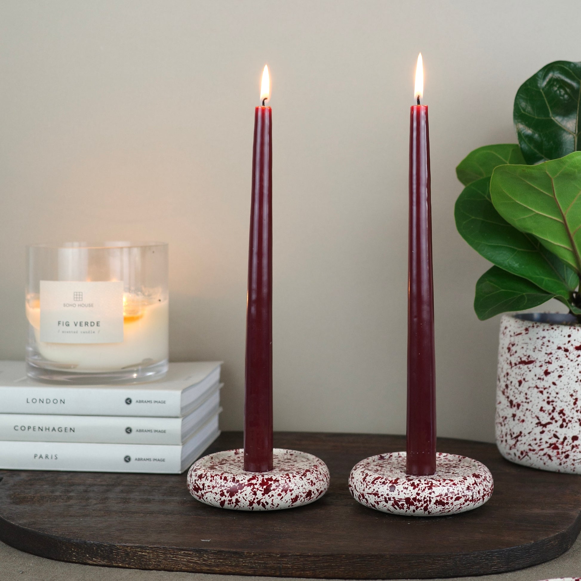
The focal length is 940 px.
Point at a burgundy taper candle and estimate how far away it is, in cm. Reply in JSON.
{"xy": [420, 301], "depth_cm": 66.3}
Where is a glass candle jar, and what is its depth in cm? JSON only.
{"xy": [97, 312], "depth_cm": 77.0}
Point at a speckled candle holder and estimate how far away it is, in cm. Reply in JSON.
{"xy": [421, 490], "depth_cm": 65.0}
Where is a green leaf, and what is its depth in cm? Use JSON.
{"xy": [505, 294], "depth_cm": 75.8}
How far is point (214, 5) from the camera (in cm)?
87.4
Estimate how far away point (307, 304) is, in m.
0.887
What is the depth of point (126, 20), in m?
0.882
